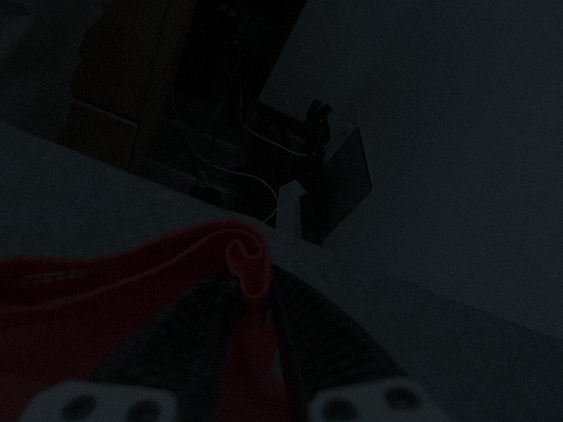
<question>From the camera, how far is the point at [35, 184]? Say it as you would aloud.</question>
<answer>twenty-seven centimetres</answer>
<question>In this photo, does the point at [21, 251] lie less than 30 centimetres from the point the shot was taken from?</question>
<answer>yes</answer>
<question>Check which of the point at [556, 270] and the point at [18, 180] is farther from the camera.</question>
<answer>the point at [556, 270]</answer>
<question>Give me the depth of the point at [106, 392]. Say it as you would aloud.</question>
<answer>seven centimetres</answer>
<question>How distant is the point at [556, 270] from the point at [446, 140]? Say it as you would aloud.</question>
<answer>twenty-five centimetres</answer>
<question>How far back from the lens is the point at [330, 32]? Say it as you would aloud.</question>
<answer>ninety-nine centimetres</answer>
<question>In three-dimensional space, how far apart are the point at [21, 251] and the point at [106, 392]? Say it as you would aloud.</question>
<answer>twenty-one centimetres</answer>
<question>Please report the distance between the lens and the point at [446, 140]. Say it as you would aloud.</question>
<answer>fifty-nine centimetres</answer>
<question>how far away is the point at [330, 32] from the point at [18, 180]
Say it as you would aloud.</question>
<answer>eighty-eight centimetres</answer>
